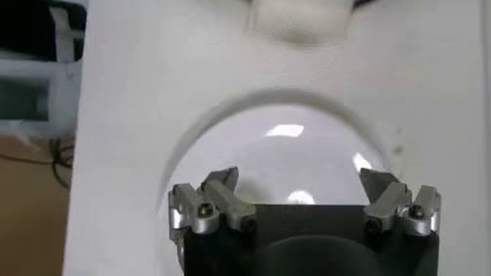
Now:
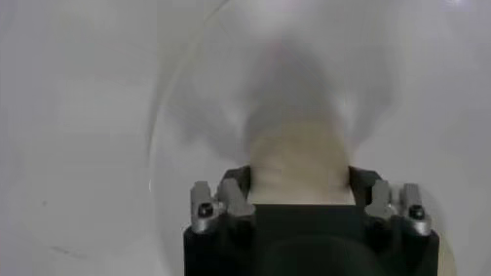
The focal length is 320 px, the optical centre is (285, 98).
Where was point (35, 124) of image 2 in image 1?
[106, 161]
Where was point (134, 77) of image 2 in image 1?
[165, 139]
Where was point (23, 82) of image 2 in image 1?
[102, 136]
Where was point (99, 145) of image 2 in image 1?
[140, 177]
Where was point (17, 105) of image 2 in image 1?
[97, 149]
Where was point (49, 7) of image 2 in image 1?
[122, 95]
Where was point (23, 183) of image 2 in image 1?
[95, 195]
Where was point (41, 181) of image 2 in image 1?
[105, 195]
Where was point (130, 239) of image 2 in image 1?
[151, 234]
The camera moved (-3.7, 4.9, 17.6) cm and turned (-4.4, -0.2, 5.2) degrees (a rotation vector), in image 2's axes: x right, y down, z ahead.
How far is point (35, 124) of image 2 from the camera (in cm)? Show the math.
Match in image 1: (106, 161)
Lens distortion: small
Corrected for the turn = (106, 161) rotated by (4.4, 0.2, -5.2) degrees = (115, 151)
Parallax in x = 115 - 35 = 80 px
Pixels from centre = 115 - 285 = -170 px
Depth = (focal length * move right - pixels from centre * move ahead) / parallax = (320 * (-3.7) - (-170) * 17.6) / 80 = (-1184 - (-2992)) / 80 = 1808 / 80 = 22.6 cm
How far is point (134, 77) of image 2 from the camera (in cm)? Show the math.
Match in image 1: (165, 139)
Lens distortion: small
Corrected for the turn = (165, 139) rotated by (4.4, 0.2, -5.2) degrees = (170, 125)
Parallax in y = 125 - 77 = 48 px
Pixels from centre = 125 - 98 = 27 px
Depth = (focal length * move down - pixels from centre * move ahead) / parallax = (320 * 4.9 - 27 * 17.6) / 48 = (1568 - 475.2) / 48 = 1092.8 / 48 = 22.8 cm
